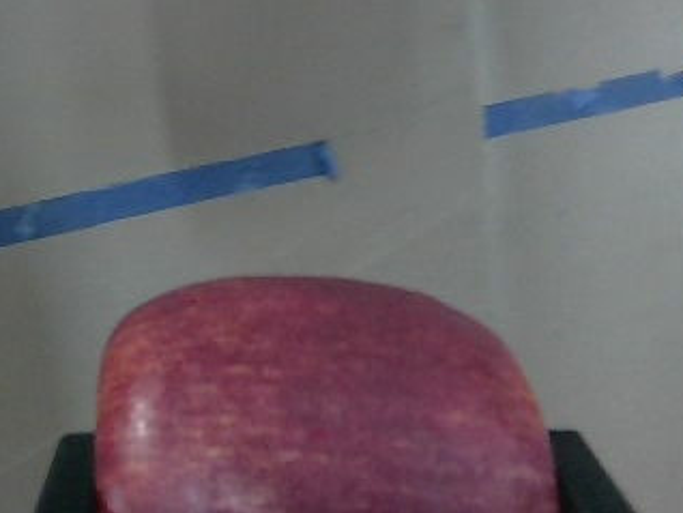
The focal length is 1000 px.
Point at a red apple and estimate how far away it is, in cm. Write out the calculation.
Pixel: (327, 462)
Edge pixels: (97, 455), (550, 455)
Apparent size = 550 - 97 = 453 px
True size ≈ 6.6 cm
Depth = focal length * true size / apparent size = 1000 * 6.6 / 453 = 14.6 cm
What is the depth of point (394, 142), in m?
0.29
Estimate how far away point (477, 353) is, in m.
0.16
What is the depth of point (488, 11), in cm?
29.0
